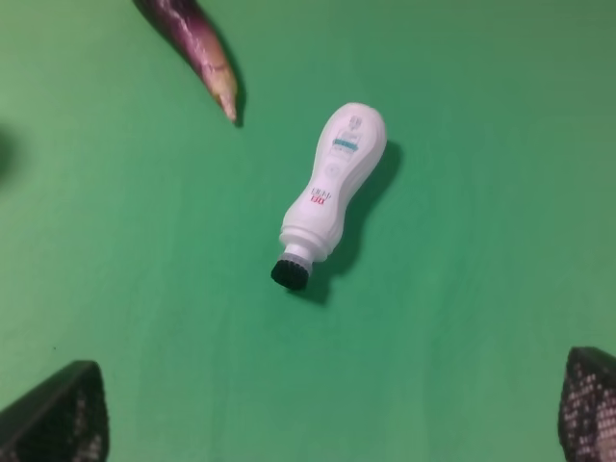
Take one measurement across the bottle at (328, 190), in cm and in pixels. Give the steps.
Real size ≈ 15.0 cm
Endpoints: (282, 285), (370, 107)
Apparent size = sqrt((370 - 282)^2 + (285 - 107)^2) = 199 px
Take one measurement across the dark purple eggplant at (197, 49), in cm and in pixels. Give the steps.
Real size ≈ 3.3 cm
Endpoints: (186, 59), (216, 34)
Apparent size = sqrt((216 - 186)^2 + (59 - 34)^2) = 39 px
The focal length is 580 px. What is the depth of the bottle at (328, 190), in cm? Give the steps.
Depth = focal length * real size / apparent size = 580 * 15.0 / 199 = 43.7 cm
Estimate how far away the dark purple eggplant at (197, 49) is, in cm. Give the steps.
Depth = focal length * real size / apparent size = 580 * 3.3 / 39 = 49.1 cm
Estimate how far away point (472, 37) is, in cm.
50.7
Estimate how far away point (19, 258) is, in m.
0.44
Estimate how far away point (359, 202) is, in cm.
45.0
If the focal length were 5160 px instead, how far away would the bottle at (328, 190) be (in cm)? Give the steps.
Depth = focal length * real size / apparent size = 5160 * 15.0 / 199 = 388.9 cm
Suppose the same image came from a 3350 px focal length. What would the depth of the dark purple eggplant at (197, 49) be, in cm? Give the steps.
Depth = focal length * real size / apparent size = 3350 * 3.3 / 39 = 283.5 cm
